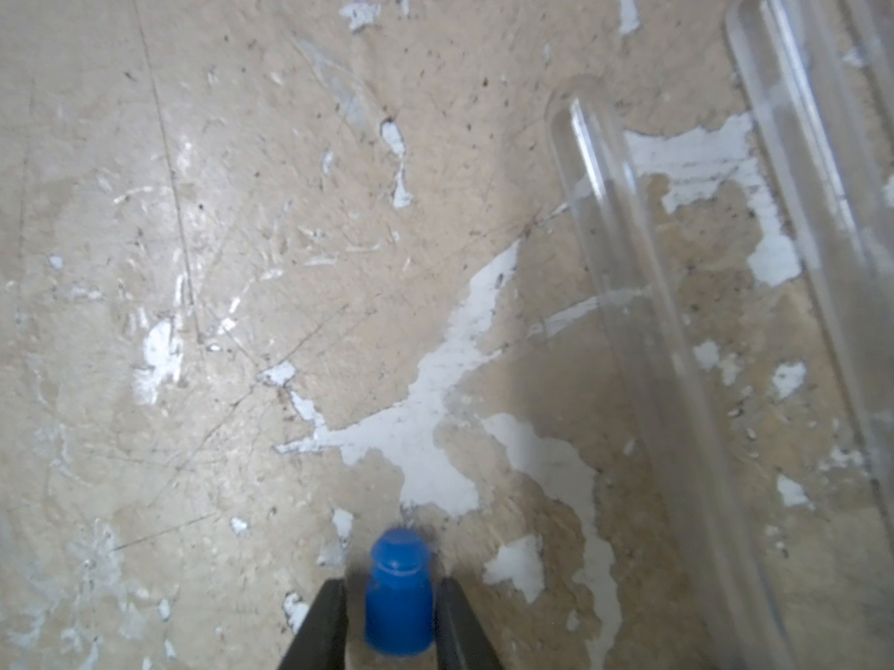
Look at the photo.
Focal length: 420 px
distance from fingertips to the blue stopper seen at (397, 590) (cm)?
About 0.8 centimeters straight-line.
